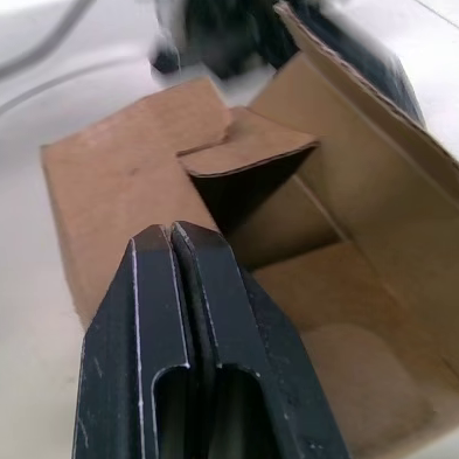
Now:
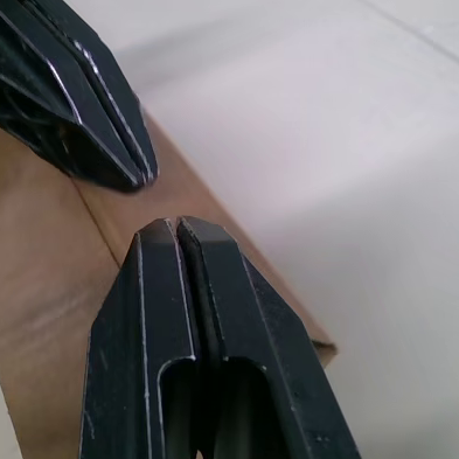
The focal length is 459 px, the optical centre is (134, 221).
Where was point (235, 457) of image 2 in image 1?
on the gripper
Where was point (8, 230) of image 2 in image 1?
[106, 222]
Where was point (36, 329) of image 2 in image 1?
hidden
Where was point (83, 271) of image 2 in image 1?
hidden
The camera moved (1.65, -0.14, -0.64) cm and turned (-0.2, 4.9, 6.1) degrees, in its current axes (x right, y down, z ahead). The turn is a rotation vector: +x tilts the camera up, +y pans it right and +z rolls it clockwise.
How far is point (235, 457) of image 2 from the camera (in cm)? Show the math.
Match in image 1: it moves with the camera, so can't triangulate
Depth by eye ≈ 6.2 cm
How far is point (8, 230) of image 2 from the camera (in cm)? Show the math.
Match in image 1: (106, 222)
Lens distortion: small
Corrected for the turn = (106, 222) rotated by (0.2, -4.9, -6.1) degrees = (67, 225)
Shift in x = 67 - 8 = 59 px
Pixels from centre = 67 - 134 = -67 px
Depth = (focal length · move right - pixels from centre · move ahead) / shift = (459 · 1.65 - (-67) · (-0.64)) / 59 = (757.35 - 42.88) / 59 = 714.47 / 59 = 12.1 cm
